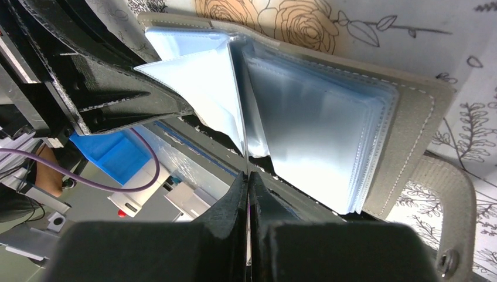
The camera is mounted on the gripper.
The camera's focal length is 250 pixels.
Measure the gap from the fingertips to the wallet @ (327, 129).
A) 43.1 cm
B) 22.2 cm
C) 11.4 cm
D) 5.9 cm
D
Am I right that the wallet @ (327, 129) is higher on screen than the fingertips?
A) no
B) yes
B
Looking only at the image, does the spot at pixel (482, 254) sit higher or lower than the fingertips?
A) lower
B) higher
A
